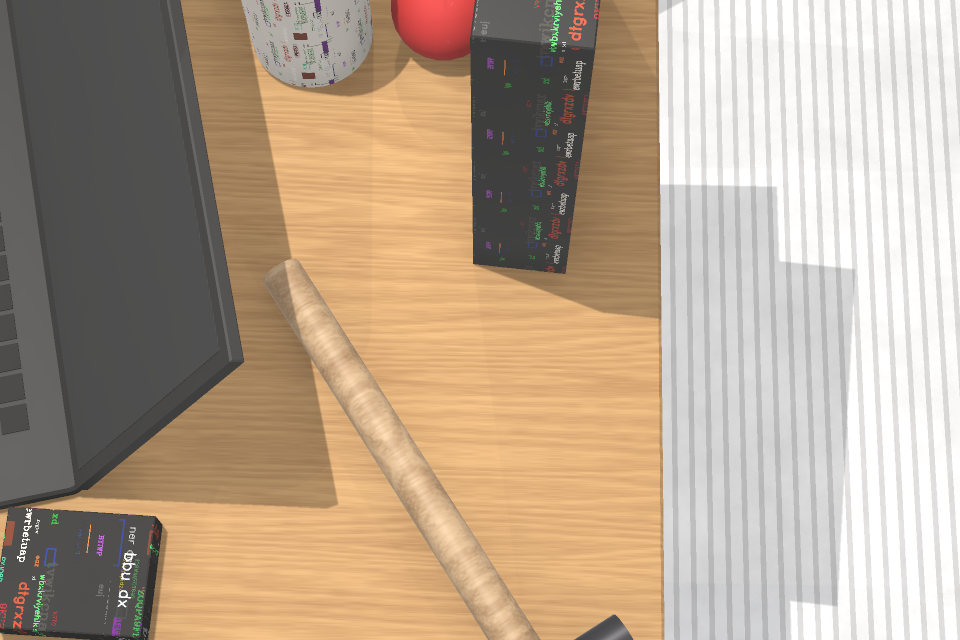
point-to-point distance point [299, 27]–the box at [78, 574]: 0.338 metres
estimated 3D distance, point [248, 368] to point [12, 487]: 0.153 metres
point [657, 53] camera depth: 1.131 metres
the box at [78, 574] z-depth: 1.001 metres
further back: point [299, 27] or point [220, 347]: point [299, 27]
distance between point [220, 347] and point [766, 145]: 1.034 metres
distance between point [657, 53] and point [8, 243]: 0.420 metres
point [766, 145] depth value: 1.803 metres
